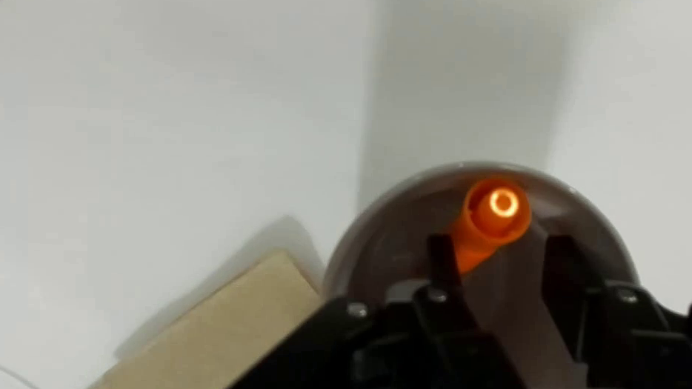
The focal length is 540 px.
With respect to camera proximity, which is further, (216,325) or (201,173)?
(201,173)

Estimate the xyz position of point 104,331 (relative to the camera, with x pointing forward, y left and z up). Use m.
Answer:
(0.269, 0.114, -0.065)

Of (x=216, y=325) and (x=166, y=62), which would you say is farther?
(x=166, y=62)

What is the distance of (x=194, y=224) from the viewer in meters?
0.269

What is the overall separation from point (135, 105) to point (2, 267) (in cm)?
9.8

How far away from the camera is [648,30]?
0.264 m

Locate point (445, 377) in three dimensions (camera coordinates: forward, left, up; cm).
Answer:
(9.1, -1.7, -3.1)

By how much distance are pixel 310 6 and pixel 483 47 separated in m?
0.087

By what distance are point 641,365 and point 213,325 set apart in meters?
0.197

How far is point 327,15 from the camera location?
0.886ft

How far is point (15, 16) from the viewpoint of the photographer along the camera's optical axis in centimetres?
27.8

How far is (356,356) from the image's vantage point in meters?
0.111

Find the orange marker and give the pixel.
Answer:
(496, 212)

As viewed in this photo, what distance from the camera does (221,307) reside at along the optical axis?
0.249 meters

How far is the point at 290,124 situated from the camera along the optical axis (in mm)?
269

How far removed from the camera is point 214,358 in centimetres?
25.1
